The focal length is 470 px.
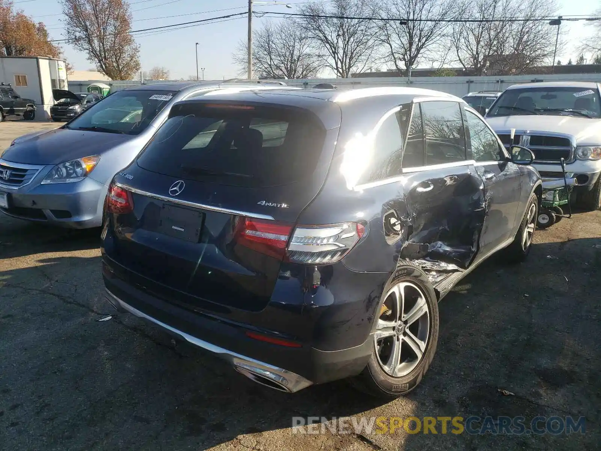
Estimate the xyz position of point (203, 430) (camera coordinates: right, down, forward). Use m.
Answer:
(-0.53, 1.11, 2.57)

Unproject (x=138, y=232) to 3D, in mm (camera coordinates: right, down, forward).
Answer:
(-949, 39, 2773)

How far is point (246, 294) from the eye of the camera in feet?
7.69

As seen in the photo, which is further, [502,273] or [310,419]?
[502,273]

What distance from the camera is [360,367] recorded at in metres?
2.46

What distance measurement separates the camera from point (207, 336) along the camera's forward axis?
7.93 feet

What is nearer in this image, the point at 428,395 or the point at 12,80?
the point at 428,395

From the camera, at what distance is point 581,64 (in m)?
69.6

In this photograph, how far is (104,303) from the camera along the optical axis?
13.2 feet

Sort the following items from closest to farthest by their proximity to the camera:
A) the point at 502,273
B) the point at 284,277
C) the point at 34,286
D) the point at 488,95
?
the point at 284,277 < the point at 34,286 < the point at 502,273 < the point at 488,95

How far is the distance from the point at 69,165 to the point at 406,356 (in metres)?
4.10

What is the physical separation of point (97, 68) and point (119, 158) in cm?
5738

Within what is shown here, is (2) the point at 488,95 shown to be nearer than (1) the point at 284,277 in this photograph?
No

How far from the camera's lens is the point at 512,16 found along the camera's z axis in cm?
4647

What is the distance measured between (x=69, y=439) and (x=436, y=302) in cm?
227

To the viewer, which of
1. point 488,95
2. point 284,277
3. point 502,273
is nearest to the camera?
point 284,277

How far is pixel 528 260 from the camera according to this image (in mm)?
5484

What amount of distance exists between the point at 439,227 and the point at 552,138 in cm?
445

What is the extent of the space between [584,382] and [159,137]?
10.6ft

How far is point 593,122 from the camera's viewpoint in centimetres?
759

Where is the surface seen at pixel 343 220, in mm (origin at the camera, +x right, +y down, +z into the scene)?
(212, -25, 2332)

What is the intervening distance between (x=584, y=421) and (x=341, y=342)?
1.59 meters

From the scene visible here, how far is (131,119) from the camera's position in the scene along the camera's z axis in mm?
5977
